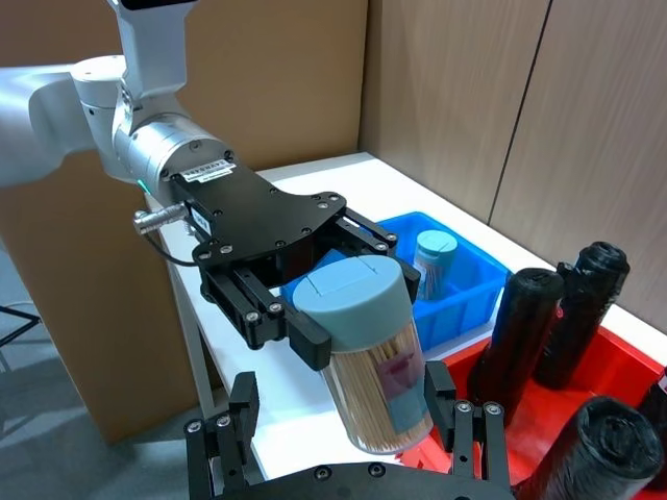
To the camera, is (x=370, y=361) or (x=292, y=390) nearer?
(x=370, y=361)

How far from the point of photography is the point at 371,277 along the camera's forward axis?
17.2 centimetres

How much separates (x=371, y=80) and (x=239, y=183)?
0.718 m

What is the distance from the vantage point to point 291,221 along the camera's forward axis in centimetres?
20.8

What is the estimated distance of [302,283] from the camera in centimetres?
18.7

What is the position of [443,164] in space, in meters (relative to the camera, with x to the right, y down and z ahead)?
(0.207, -0.161, 0.758)

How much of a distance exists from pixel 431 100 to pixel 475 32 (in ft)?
0.451

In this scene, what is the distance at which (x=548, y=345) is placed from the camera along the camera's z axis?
0.406 metres

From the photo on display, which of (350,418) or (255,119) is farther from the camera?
(255,119)

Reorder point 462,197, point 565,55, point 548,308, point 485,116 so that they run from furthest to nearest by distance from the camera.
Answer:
1. point 462,197
2. point 485,116
3. point 565,55
4. point 548,308

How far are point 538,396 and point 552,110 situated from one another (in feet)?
1.240

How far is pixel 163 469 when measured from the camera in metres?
0.961

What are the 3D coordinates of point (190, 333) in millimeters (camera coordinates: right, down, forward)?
(-315, 186, 914)

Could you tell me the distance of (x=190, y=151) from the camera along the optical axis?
0.801 ft

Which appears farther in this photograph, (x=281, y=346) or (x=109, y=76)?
(x=281, y=346)

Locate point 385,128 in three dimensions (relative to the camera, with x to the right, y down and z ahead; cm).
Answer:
(11.4, -26.0, 87.3)

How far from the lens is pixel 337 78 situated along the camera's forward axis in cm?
84.4

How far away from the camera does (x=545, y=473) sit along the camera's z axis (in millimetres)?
239

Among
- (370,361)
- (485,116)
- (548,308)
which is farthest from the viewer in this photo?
(485,116)

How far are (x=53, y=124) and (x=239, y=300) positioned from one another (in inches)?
9.47

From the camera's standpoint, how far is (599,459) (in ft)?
0.647

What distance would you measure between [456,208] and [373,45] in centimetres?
37.8

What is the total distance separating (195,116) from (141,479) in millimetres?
826
